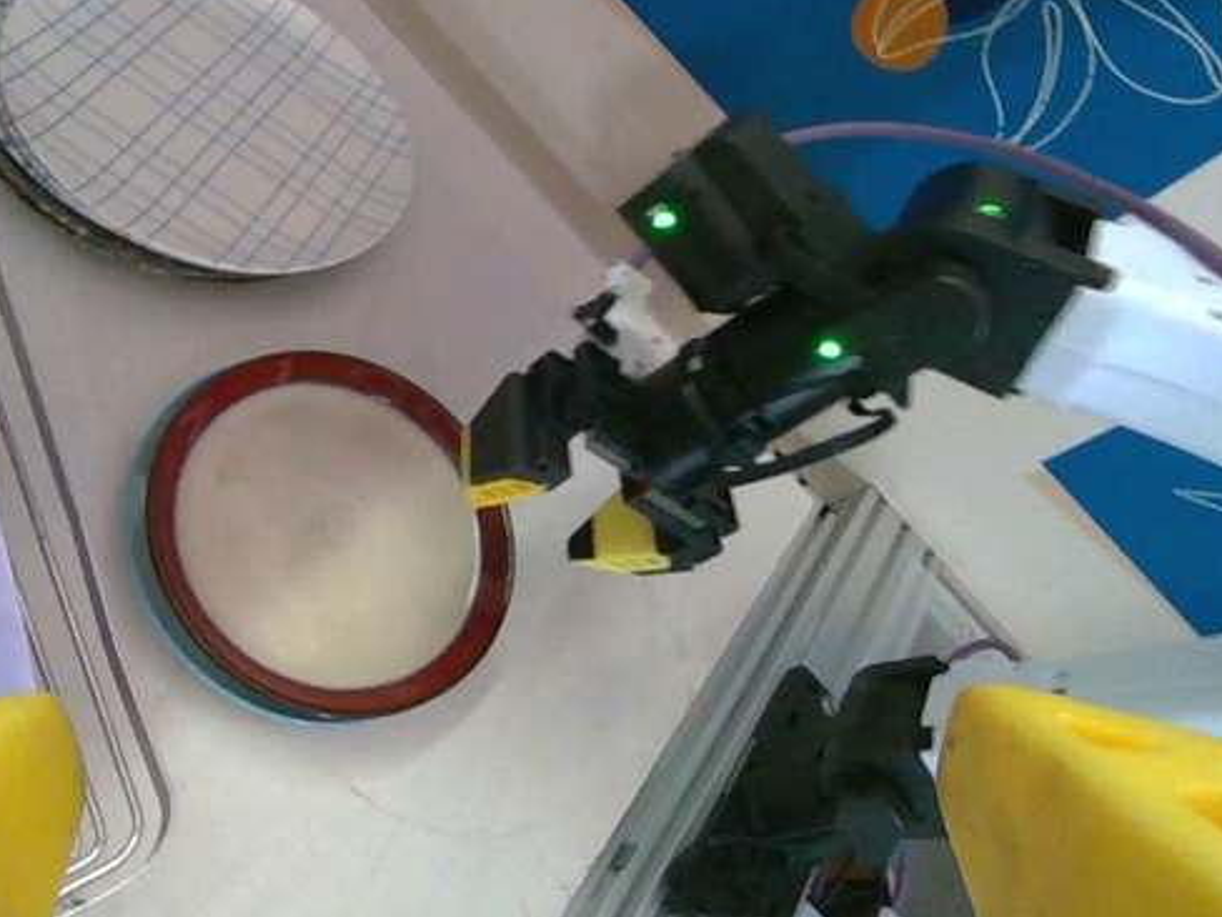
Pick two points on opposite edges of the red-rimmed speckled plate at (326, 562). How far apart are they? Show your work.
True span ~ 20.0 cm
Opposite edges: (239, 366), (413, 705)
Span in the image = sqrt((413 - 239)**2 + (705 - 366)**2) = 381 px
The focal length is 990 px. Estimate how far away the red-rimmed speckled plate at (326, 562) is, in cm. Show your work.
Depth = focal length * true span / span in the image = 990 * 20.0 / 381 = 52.0 cm
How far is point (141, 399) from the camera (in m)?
0.524
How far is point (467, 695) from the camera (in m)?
0.538
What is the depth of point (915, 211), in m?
0.373
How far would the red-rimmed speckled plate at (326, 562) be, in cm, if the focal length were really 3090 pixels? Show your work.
Depth = focal length * true span / span in the image = 3090 * 20.0 / 381 = 162.2 cm
